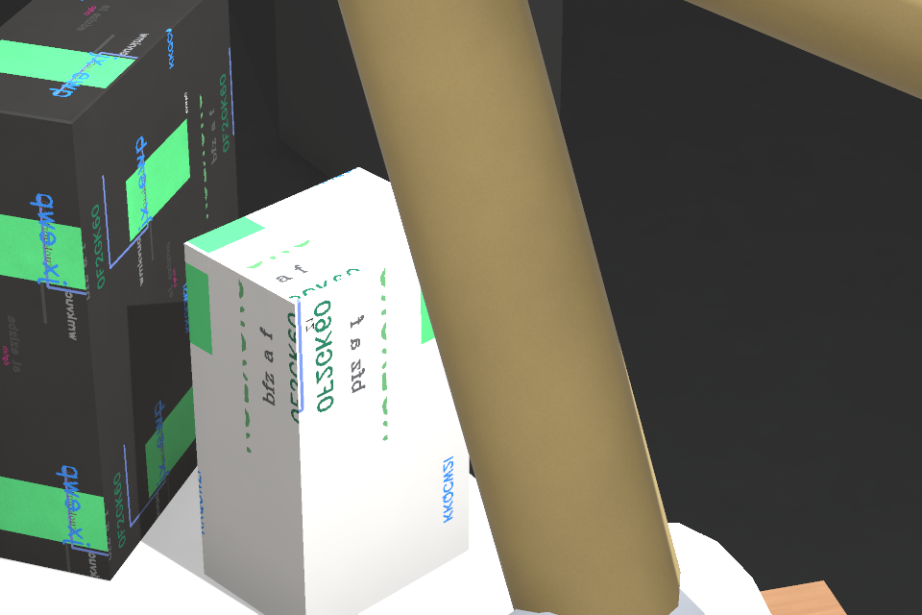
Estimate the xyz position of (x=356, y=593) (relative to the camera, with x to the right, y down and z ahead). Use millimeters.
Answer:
(-41, 113, 980)

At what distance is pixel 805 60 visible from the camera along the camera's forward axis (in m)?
2.867

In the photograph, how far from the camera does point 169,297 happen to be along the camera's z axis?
101.4 cm

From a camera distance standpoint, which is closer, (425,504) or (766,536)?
(425,504)

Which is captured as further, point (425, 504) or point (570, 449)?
point (425, 504)

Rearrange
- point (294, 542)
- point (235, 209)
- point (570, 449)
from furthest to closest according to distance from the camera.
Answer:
1. point (235, 209)
2. point (294, 542)
3. point (570, 449)

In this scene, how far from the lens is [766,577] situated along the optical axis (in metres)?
2.011

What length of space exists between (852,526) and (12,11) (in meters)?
1.363

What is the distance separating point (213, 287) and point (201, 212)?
0.111 m

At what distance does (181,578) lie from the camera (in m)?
1.006

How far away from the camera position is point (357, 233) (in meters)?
0.935

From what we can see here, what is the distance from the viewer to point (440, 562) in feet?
3.321

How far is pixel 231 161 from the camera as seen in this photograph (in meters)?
1.056

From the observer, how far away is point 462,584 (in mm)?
1004

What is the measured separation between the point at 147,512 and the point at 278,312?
0.543 feet

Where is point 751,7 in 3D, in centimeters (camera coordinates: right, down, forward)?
(6.7, -6.9, 56.9)

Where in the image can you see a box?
(321, 405)

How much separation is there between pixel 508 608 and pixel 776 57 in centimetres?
195.8
